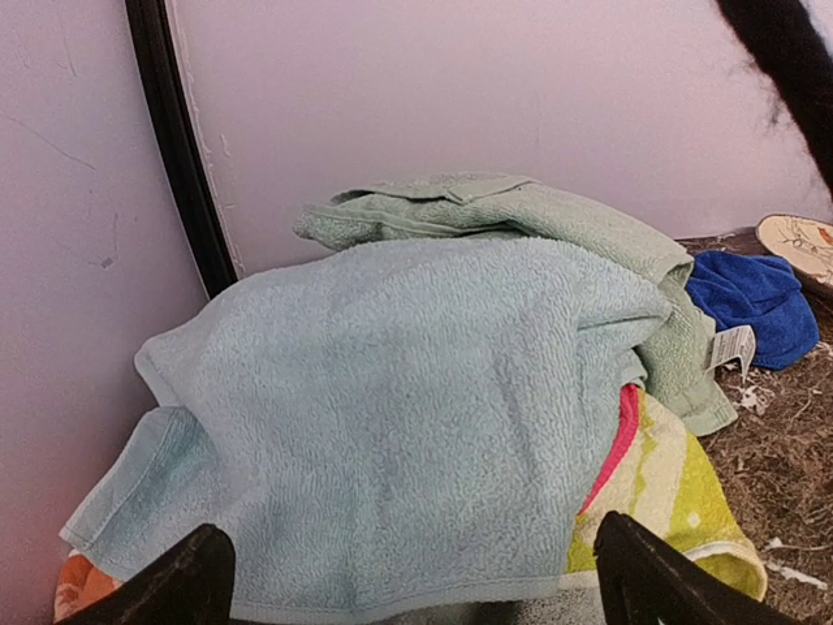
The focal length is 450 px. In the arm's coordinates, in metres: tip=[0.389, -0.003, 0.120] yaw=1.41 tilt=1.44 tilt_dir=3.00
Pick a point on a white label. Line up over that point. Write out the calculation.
White label: pixel (736, 344)
Where the gripper would land: (428, 603)
Offset right in the picture ≈ 0.171 m
Offset up in the picture ≈ 0.109 m
Picture right, in the arm's axes = (cos(yaw), sin(yaw)) = (cos(1.41), sin(1.41)) = (0.160, 0.987)
Picture up, in the arm's axes = (-sin(yaw), cos(yaw)) = (-0.987, 0.160)
Move = offset right · picture right + offset up · picture up = 0.171 · (0.160, 0.987) + 0.109 · (-0.987, 0.160) = (-0.080, 0.186) m
Target = tip + move = (0.389, -0.003) + (-0.080, 0.186) = (0.309, 0.183) m
Length of the move = √((-0.080)² + 0.186²) = 0.202 m
Lined up before the move (within 0.02 m)? 0.202 ≥ 0.02, so no
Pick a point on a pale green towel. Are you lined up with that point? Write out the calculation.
Pale green towel: pixel (447, 205)
Where the gripper would land: (428, 603)
Offset right in the picture ≈ 0.022 m
Offset up in the picture ≈ 0.192 m
Picture right, in the arm's axes = (cos(yaw), sin(yaw)) = (cos(1.41), sin(1.41)) = (0.160, 0.987)
Picture up, in the arm's axes = (-sin(yaw), cos(yaw)) = (-0.987, 0.160)
Move = offset right · picture right + offset up · picture up = 0.022 · (0.160, 0.987) + 0.192 · (-0.987, 0.160) = (-0.186, 0.052) m
Target = tip + move = (0.389, -0.003) + (-0.186, 0.052) = (0.203, 0.049) m
Length of the move = √((-0.186)² + 0.052²) = 0.193 m
Lined up (within 0.02 m)? 0.193 ≥ 0.02, so no
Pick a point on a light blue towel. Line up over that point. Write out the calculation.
Light blue towel: pixel (388, 413)
Where the gripper would land: (428, 603)
Offset right in the picture ≈ -0.010 m
Offset up in the picture ≈ 0.062 m
Picture right, in the arm's axes = (cos(yaw), sin(yaw)) = (cos(1.41), sin(1.41)) = (0.160, 0.987)
Picture up, in the arm's axes = (-sin(yaw), cos(yaw)) = (-0.987, 0.160)
Move = offset right · picture right + offset up · picture up = -0.010 · (0.160, 0.987) + 0.062 · (-0.987, 0.160) = (-0.063, 0.000) m
Target = tip + move = (0.389, -0.003) + (-0.063, 0.000) = (0.326, -0.003) m
Length of the move = √((-0.063)² + 0.000²) = 0.063 m
Lined up before the move (within 0.02 m)? 0.063 ≥ 0.02, so no
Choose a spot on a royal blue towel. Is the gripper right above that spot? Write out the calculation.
Royal blue towel: pixel (752, 292)
Where the gripper would land: (428, 603)
Offset right in the picture ≈ 0.260 m
Offset up in the picture ≈ 0.194 m
Picture right, in the arm's axes = (cos(yaw), sin(yaw)) = (cos(1.41), sin(1.41)) = (0.160, 0.987)
Picture up, in the arm's axes = (-sin(yaw), cos(yaw)) = (-0.987, 0.160)
Move = offset right · picture right + offset up · picture up = 0.260 · (0.160, 0.987) + 0.194 · (-0.987, 0.160) = (-0.150, 0.288) m
Target = tip + move = (0.389, -0.003) + (-0.150, 0.288) = (0.239, 0.285) m
Length of the move = √((-0.150)² + 0.288²) = 0.325 m
Lined up (within 0.02 m)? 0.325 ≥ 0.02, so no
